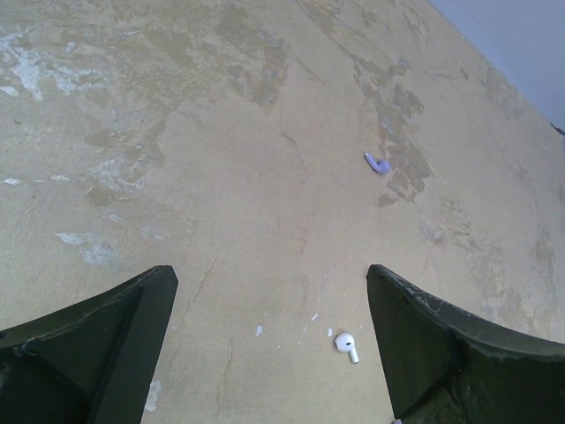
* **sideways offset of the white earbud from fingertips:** right: 5.9 centimeters
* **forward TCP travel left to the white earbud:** 3.9 centimeters
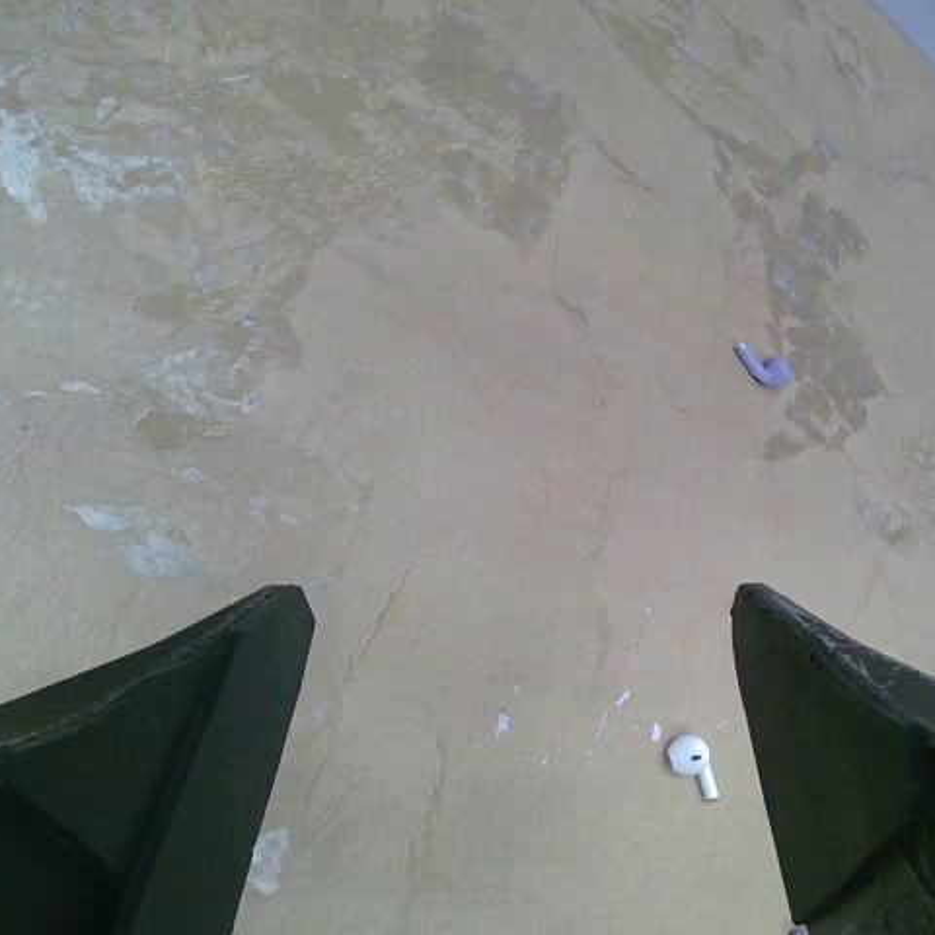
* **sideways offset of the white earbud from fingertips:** right: 6.1 centimeters
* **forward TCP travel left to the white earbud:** 4.0 centimeters
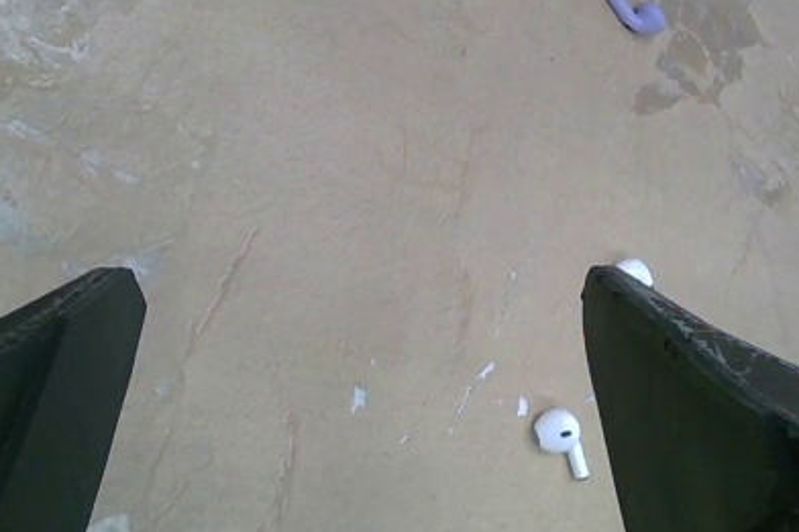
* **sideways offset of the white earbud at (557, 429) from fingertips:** right: 6.8 centimeters
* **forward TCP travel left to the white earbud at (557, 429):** 4.0 centimeters
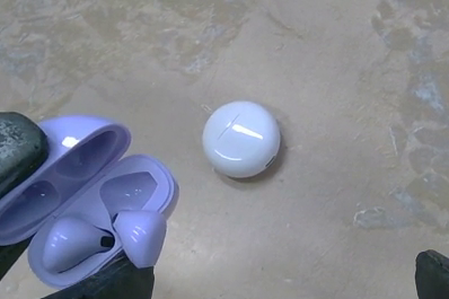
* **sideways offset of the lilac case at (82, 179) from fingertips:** left: 5.8 centimeters
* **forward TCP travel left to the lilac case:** 0.7 centimeters
